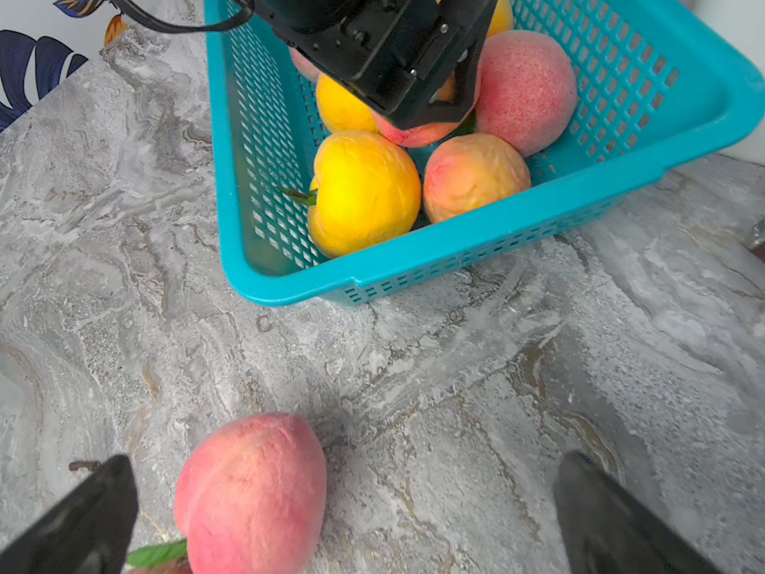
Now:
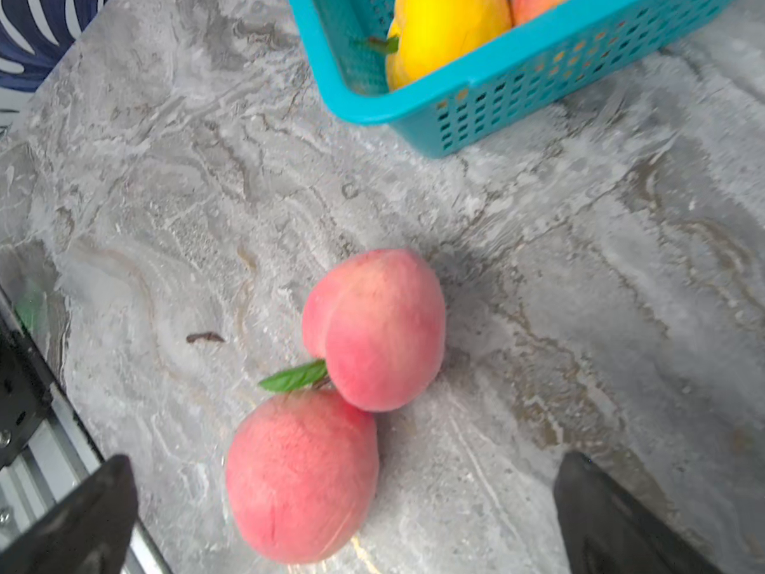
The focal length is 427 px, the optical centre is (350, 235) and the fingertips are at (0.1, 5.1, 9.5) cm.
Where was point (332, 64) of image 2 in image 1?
[237, 236]
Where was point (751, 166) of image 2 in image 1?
[623, 367]
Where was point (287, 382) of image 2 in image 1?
[149, 557]
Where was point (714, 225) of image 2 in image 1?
[588, 422]
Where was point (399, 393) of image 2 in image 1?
out of view
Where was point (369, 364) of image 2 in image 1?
[227, 561]
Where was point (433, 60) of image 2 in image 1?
[346, 225]
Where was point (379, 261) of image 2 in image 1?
[260, 435]
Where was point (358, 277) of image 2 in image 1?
[234, 452]
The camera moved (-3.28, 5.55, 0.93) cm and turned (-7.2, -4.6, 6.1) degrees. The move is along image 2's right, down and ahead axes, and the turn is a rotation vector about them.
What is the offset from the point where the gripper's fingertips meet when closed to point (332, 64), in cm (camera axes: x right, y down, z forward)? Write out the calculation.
Match in image 1: (237, 236)
Lens distortion: small, but non-square pixels can throw off triangulation
Depth by eye ≈ 21.4 cm
Right of the camera ≈ -0.9 cm
Down from the camera ≈ -8.0 cm
Offset = (right, down, depth) − fingertips = (-0.9, -8.0, 21.4) − (0.1, 5.1, 9.5) = (-1.0, -13.1, 11.9) cm
Between the fingers? no
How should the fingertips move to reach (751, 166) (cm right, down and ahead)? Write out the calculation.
Match in image 1: (623, 367)
Lens distortion: small, but non-square pixels can throw off triangulation
Depth by eye ≈ 22.4 cm
Right of the camera ≈ 21.2 cm
Down from the camera ≈ -3.4 cm
Offset = (right, down, depth) − fingertips = (21.2, -3.4, 22.4) − (0.1, 5.1, 9.5) = (21.1, -8.5, 12.9) cm
Between the fingers? no
